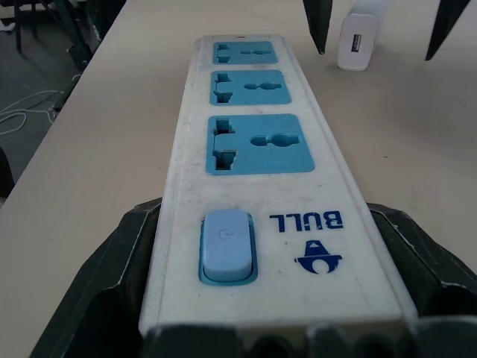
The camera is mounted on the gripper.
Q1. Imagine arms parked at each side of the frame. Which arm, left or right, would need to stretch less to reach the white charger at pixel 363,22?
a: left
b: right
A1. b: right

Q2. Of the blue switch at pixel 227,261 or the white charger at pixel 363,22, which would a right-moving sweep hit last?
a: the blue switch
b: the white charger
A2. b: the white charger

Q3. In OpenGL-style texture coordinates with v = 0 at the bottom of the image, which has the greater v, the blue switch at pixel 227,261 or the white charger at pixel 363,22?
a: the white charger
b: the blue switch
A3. a: the white charger

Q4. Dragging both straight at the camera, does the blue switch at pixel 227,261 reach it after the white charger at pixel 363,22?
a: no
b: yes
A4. a: no

